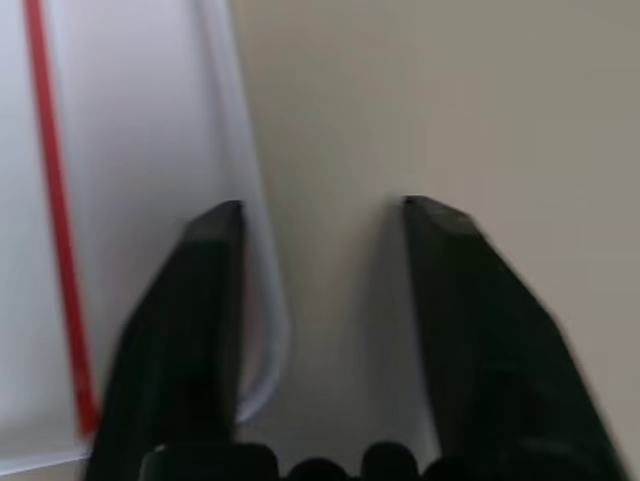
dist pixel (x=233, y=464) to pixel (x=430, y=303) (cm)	5
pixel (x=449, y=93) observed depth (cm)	13
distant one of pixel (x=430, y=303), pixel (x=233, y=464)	pixel (x=430, y=303)
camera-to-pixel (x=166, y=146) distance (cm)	13
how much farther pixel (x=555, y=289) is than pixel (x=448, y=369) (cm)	4
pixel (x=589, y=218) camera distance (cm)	13
